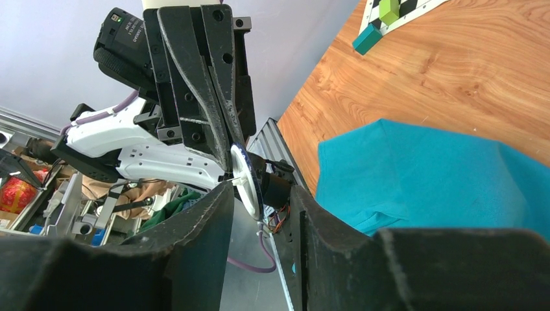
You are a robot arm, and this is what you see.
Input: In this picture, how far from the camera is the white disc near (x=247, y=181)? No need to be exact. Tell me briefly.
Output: From the lens, the white disc near (x=247, y=181) is about 6 in away.
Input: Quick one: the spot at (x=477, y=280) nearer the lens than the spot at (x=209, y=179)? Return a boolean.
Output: true
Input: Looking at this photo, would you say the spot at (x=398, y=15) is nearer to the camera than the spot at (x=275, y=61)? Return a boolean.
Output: true
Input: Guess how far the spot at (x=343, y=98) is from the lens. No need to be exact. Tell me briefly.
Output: The camera sees the spot at (x=343, y=98) at a depth of 22 in.
